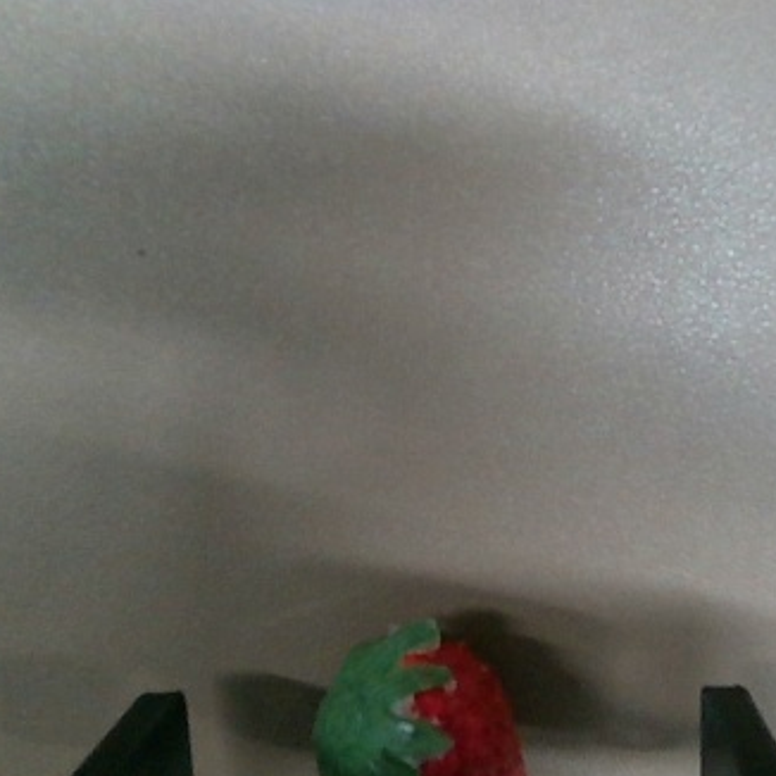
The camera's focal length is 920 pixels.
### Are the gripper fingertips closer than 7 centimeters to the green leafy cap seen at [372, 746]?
yes

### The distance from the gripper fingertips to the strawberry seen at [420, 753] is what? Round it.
0.03 meters

